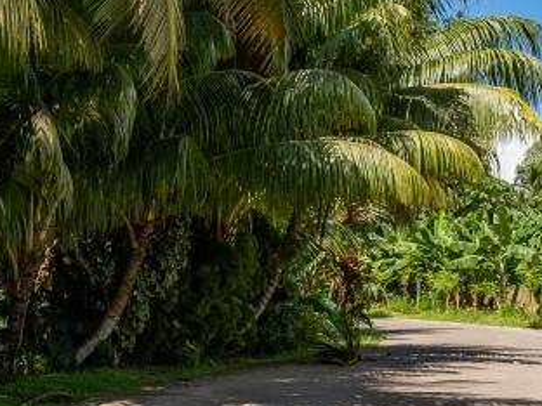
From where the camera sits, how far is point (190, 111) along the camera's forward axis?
14835 millimetres

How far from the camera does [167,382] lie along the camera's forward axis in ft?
47.5

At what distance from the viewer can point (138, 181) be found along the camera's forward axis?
1371 centimetres

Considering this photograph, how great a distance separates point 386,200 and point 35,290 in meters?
5.45

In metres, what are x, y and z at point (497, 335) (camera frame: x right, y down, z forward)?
(5.63, 3.30, 26.69)

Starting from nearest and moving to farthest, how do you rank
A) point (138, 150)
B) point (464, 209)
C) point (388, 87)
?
1. point (138, 150)
2. point (388, 87)
3. point (464, 209)

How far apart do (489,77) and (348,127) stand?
6.67 m

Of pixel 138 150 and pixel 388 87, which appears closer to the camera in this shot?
pixel 138 150

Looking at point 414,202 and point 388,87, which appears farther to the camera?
point 388,87

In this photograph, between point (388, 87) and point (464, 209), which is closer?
point (388, 87)

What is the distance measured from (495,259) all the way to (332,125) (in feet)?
64.3

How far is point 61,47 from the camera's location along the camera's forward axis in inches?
372

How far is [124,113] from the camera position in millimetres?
11941

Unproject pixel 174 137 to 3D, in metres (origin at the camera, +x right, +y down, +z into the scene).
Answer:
(-1.18, -0.82, 13.93)

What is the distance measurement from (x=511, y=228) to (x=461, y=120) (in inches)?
503

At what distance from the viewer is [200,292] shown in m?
17.3

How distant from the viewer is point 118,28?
1098 centimetres

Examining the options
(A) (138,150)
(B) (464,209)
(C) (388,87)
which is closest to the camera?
(A) (138,150)

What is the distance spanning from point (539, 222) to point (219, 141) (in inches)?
655

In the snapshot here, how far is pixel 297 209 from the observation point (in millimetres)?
16533

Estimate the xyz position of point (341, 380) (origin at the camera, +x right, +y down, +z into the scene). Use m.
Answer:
(0.99, 2.47, 15.19)

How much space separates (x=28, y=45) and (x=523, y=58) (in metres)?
15.4

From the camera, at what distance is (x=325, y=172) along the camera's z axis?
14.7 meters
